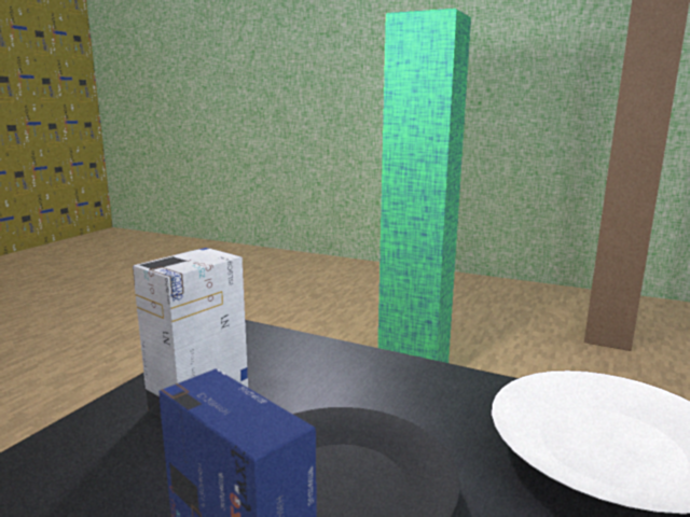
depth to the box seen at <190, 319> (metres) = 0.55
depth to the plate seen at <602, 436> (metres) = 0.56
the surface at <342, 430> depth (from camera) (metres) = 0.56
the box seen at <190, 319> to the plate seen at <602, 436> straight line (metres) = 0.44
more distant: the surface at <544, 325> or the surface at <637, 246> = surface at <544, 325>
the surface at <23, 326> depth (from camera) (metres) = 2.34
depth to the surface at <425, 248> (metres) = 1.76
